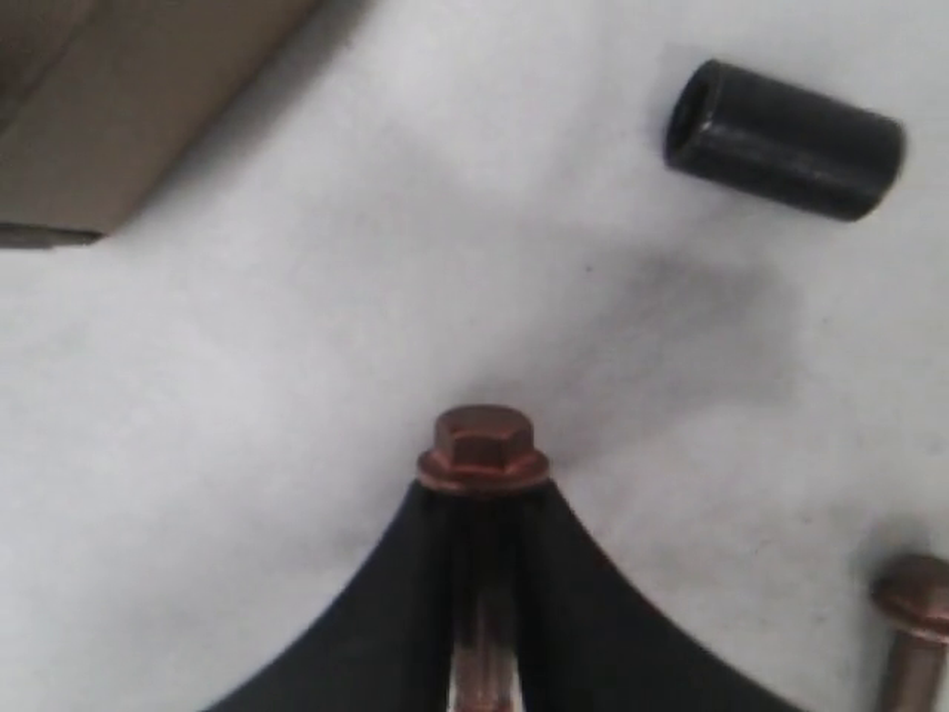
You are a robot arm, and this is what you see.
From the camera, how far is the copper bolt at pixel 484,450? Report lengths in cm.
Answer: 11.3 cm
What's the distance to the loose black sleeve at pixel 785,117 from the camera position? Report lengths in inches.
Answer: 4.8 in
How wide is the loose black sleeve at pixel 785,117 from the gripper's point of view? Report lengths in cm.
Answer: 1.9 cm
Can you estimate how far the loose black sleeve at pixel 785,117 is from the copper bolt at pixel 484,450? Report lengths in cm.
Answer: 7.4 cm
